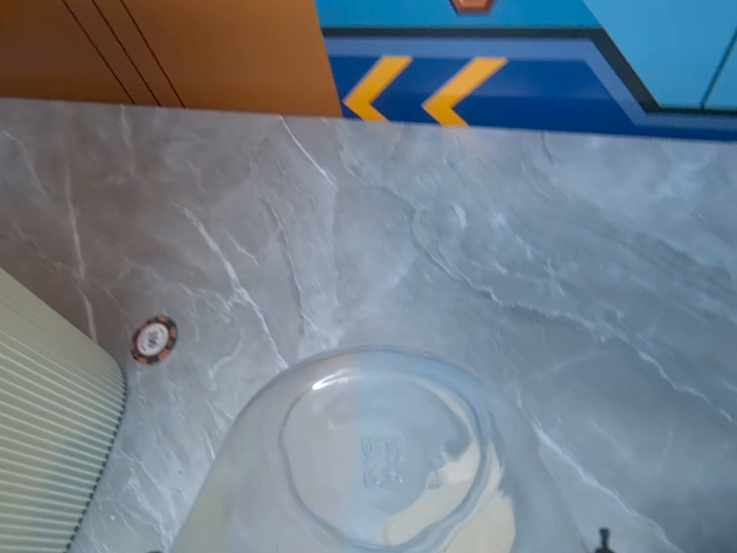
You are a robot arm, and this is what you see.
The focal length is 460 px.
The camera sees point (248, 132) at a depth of 0.497 m.
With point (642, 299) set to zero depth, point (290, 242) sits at 0.089 m.
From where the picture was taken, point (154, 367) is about 0.371 m away.
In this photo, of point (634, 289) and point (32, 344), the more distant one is point (634, 289).
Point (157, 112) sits 0.548 m from the camera.
